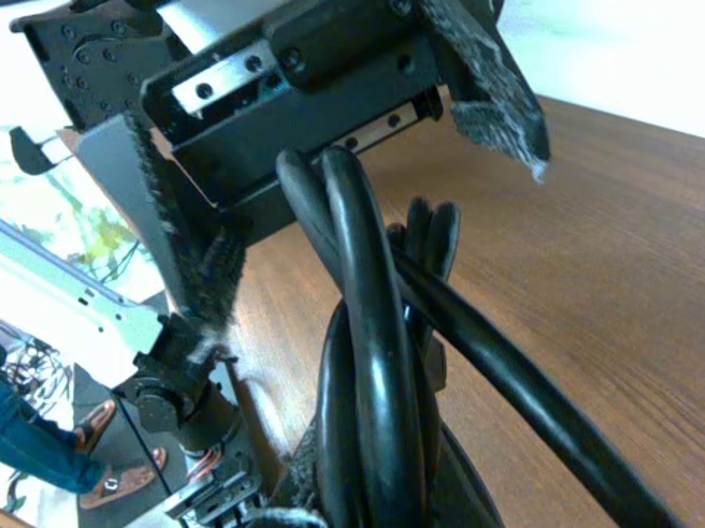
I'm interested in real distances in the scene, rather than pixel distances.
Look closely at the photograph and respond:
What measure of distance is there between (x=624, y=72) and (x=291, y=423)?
734 millimetres

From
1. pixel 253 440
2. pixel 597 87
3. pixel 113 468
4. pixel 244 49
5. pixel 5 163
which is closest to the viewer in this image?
pixel 244 49

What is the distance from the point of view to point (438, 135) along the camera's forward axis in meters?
0.950

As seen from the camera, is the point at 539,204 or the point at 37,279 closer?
the point at 37,279

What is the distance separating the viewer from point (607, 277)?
536 mm

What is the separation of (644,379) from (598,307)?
0.327 feet

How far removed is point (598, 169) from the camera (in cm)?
69.6

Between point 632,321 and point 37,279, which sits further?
point 632,321

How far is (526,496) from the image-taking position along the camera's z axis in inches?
15.44

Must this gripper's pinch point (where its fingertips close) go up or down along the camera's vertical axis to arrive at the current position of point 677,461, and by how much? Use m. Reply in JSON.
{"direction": "down", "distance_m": 0.127}

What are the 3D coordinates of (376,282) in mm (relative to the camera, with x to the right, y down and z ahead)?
(4, 3, 75)

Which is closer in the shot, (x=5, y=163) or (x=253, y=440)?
(x=253, y=440)

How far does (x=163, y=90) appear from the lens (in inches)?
6.81

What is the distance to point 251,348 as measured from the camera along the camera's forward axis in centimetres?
65.7

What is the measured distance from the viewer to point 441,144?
0.918m

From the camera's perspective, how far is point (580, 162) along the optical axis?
723 mm

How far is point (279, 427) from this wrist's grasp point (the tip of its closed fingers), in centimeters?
47.9

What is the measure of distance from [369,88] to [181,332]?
1.157 feet

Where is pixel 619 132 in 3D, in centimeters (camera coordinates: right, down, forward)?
(43.7, -21.6, 74.7)

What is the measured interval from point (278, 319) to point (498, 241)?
0.328 metres

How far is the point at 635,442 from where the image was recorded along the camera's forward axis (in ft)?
1.281

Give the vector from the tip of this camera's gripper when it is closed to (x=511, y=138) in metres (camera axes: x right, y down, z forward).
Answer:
(0.038, -0.070, 0.038)

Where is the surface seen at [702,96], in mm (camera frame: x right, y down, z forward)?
(499, -240, 638)

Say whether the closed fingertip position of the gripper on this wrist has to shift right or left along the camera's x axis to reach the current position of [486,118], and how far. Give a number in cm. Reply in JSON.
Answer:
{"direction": "right", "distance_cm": 3.6}

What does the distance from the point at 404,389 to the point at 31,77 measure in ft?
0.894

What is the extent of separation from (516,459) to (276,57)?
394 millimetres

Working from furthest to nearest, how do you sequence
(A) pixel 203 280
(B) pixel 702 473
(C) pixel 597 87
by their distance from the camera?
1. (C) pixel 597 87
2. (B) pixel 702 473
3. (A) pixel 203 280
